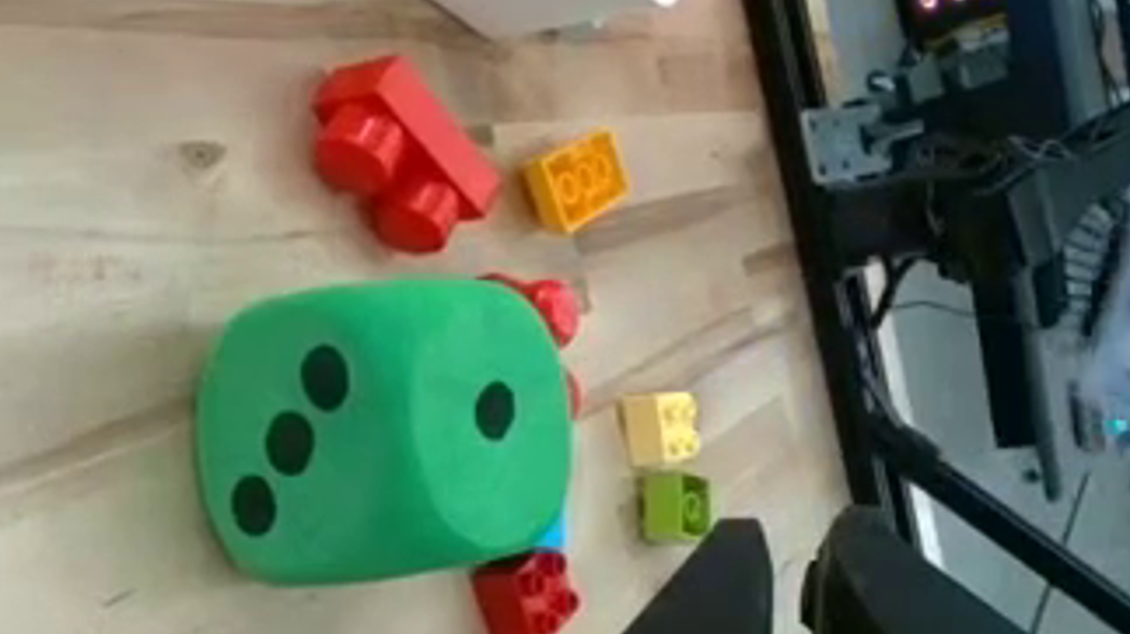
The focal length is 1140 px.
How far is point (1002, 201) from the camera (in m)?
0.69
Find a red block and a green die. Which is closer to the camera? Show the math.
Red block: at (397, 155), depth ≈ 37.6 cm
Green die: at (379, 397), depth ≈ 28.6 cm
Compare the depths: 28.6 < 37.6
Answer: green die
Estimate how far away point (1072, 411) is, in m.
1.25
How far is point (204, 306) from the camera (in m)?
0.33
